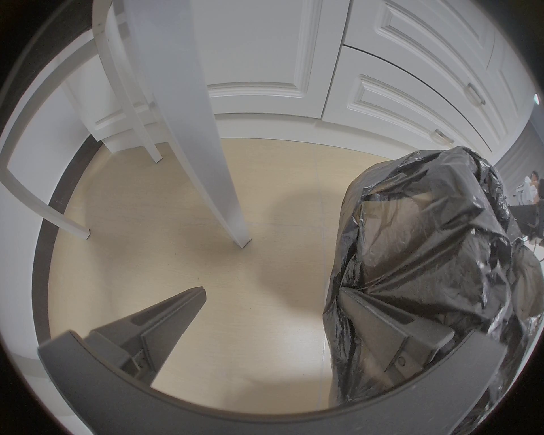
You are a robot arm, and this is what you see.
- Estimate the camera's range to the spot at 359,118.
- ~28.5 cm
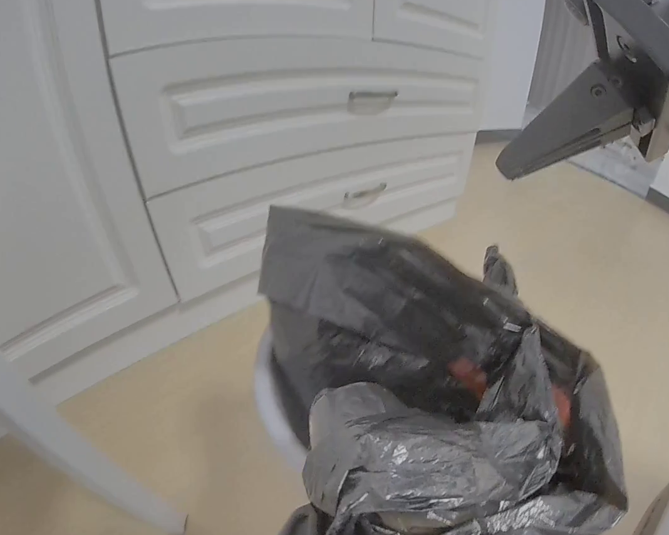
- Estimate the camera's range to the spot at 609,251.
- ~90.3 cm
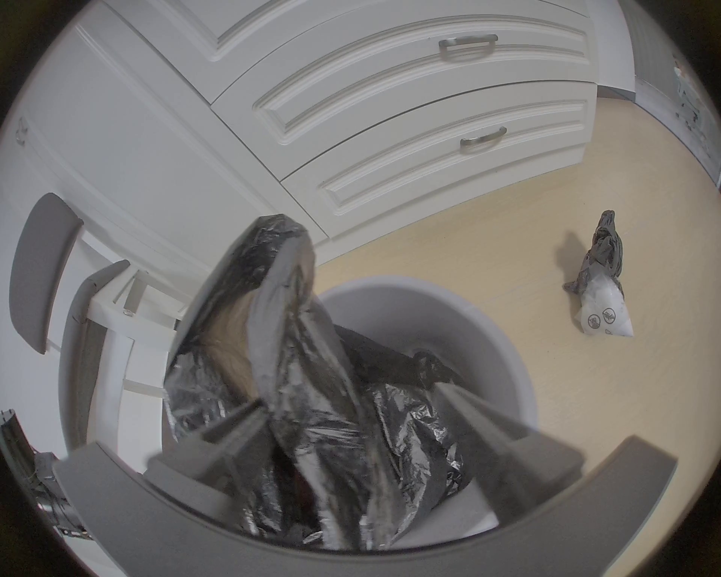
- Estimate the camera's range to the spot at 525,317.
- ~28.0 cm
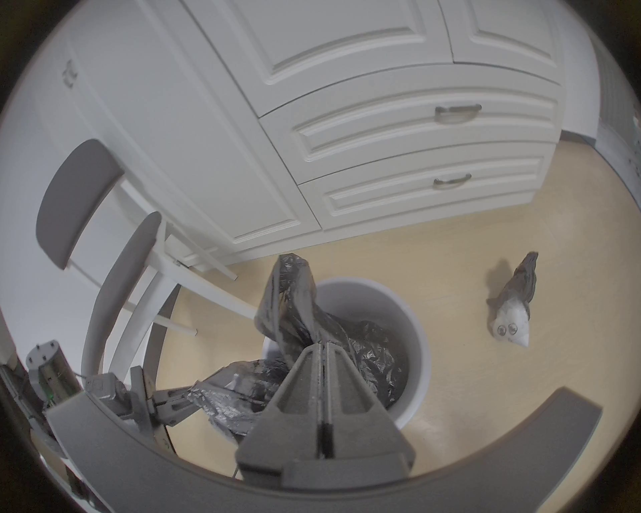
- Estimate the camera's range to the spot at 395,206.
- ~45.9 cm
